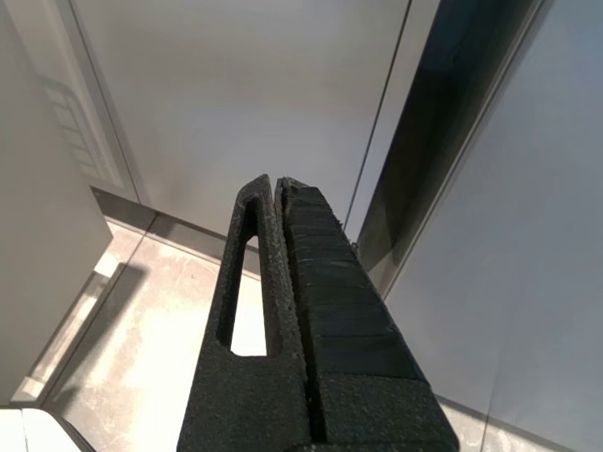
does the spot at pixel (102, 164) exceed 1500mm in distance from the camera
no

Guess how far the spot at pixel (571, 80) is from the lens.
292mm

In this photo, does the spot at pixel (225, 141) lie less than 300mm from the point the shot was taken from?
no

